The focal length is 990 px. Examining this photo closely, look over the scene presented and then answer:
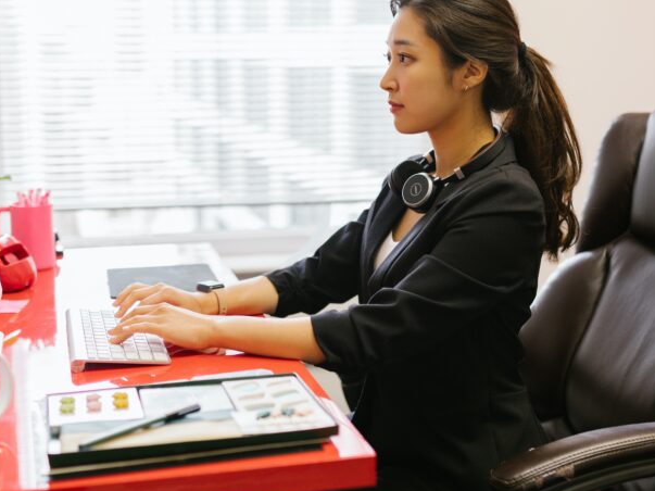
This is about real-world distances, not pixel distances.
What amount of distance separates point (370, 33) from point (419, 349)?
171 centimetres

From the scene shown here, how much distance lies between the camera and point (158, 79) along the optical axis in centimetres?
285

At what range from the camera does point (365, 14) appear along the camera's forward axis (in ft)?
9.72

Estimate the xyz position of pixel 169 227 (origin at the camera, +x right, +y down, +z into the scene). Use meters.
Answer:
(-0.47, -0.05, 2.93)

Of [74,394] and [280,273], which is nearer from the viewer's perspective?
[74,394]

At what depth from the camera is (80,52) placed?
2.78 meters

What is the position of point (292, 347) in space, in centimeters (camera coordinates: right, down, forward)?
(-5, 15, 145)

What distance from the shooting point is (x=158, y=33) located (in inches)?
111

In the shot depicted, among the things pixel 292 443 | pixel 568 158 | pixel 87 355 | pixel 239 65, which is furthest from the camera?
pixel 239 65

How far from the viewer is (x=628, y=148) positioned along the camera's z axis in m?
1.76

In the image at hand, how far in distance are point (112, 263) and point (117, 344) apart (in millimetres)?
779

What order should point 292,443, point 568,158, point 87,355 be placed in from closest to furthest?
point 292,443
point 87,355
point 568,158

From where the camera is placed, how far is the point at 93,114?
2.82 metres

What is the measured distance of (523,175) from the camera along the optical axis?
5.11 ft

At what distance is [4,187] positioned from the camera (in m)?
2.80

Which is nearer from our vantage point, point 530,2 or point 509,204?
point 509,204

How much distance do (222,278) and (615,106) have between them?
163 centimetres

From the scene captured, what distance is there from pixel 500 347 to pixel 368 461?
1.71 ft

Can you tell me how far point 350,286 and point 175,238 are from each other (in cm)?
115

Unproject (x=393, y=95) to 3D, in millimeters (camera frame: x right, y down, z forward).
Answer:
(113, -258, 1692)

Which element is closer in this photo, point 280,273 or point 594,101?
point 280,273

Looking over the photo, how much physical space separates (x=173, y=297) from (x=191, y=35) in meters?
1.38

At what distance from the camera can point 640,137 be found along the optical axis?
175 cm
